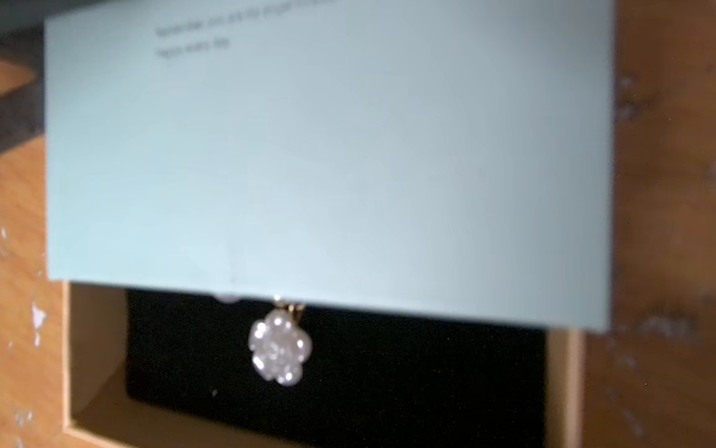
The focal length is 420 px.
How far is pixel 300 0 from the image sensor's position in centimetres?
6.4

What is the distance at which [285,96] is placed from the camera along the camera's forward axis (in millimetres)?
65

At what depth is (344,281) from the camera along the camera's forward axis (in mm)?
63

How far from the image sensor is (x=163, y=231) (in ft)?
0.230

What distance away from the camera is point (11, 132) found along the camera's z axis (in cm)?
7.9

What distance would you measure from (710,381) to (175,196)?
0.095 metres

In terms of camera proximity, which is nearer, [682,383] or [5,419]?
[682,383]

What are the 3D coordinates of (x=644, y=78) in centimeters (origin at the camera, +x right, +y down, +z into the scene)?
(4.9, -2.4, 8.2)

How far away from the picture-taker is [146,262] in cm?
7.1

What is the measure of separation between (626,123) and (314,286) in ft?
0.203

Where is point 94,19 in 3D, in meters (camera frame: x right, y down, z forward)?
(-0.050, -0.036, 0.072)

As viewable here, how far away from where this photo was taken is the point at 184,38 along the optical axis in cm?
6.8

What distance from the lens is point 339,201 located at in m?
0.063

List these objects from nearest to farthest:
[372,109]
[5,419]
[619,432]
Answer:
[372,109], [619,432], [5,419]

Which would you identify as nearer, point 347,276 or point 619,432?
point 347,276

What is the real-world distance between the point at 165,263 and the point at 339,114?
3.9 centimetres

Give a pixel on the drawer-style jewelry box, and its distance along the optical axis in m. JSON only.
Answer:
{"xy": [338, 148], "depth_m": 0.063}
